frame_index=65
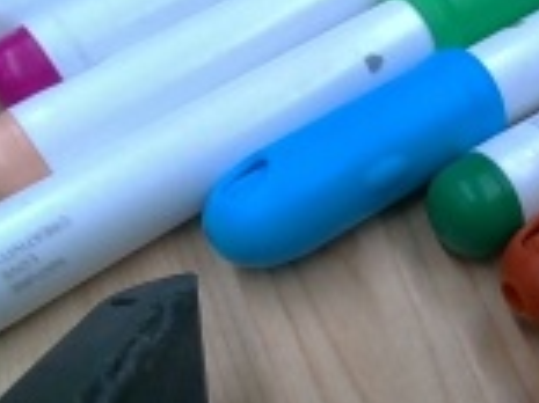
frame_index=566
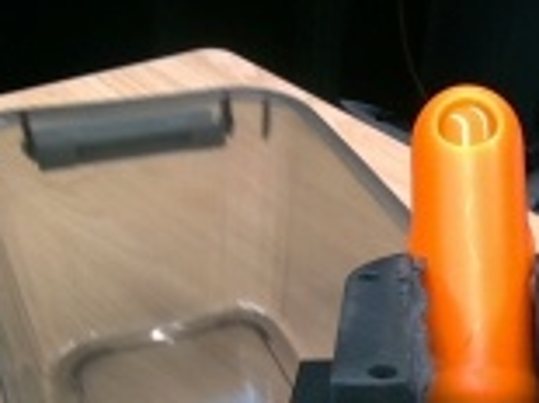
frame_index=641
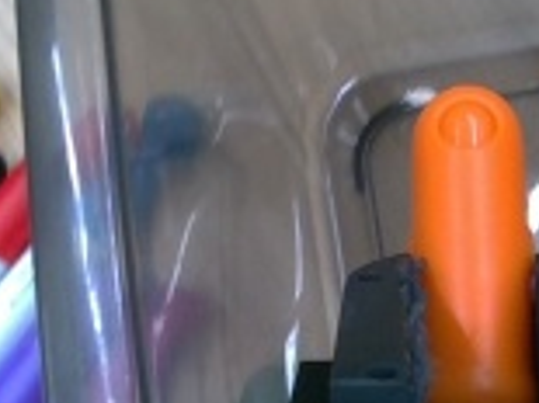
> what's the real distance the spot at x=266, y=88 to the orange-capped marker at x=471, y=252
approx. 13.5 centimetres
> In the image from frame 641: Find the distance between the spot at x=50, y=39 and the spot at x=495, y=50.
approx. 15.8 centimetres
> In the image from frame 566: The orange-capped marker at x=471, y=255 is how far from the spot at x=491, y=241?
approx. 0.4 centimetres
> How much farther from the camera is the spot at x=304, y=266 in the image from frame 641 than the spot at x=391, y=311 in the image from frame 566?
12.2 centimetres
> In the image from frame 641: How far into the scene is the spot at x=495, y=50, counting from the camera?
approx. 21.6 centimetres
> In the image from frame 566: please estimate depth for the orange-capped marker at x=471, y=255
approx. 10.3 centimetres
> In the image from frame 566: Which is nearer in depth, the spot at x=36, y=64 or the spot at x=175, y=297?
the spot at x=175, y=297
